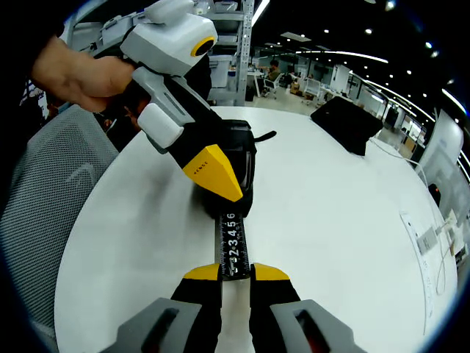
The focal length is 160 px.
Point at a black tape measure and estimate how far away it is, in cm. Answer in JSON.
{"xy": [233, 254], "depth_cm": 11.5}
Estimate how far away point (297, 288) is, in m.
0.118
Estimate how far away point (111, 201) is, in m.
0.171
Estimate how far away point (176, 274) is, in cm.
12.2
